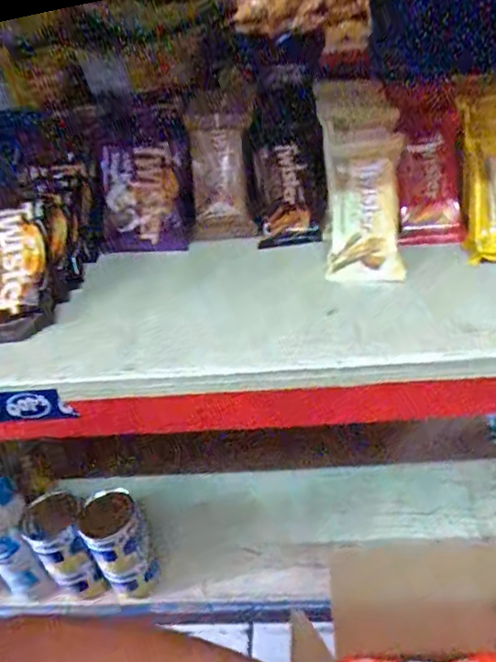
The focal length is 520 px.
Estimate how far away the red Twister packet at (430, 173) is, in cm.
55.0
